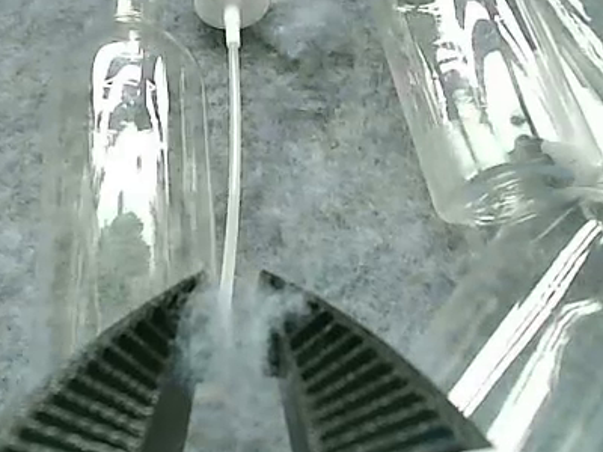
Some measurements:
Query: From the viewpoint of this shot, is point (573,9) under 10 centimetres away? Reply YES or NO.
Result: NO
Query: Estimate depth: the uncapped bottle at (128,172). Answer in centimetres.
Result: Depth: 18.5 centimetres.
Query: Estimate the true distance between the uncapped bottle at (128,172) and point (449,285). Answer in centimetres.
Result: Roughly 9.3 centimetres.
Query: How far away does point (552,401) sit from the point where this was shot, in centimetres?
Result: The depth is 17.9 centimetres.
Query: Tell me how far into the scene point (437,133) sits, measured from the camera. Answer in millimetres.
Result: Around 200 millimetres.
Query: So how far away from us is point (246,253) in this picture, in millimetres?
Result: Close to 184 millimetres.
